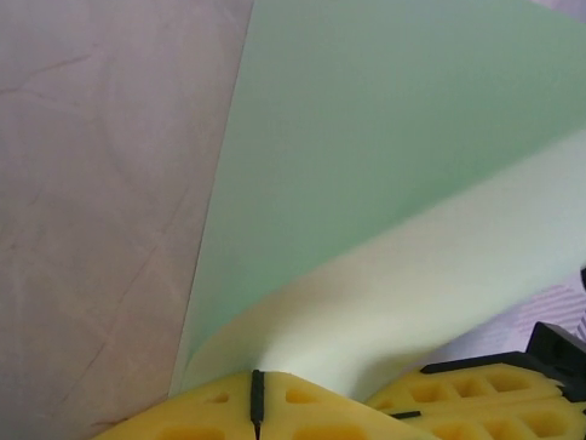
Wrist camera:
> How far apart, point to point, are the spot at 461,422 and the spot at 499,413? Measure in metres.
It's about 0.011 metres.
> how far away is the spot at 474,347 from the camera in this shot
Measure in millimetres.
Looks like 222 millimetres.
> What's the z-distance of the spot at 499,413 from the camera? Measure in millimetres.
Maybe 132 millimetres.
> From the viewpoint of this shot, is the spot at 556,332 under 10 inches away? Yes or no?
yes
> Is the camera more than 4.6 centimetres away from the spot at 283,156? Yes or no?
yes
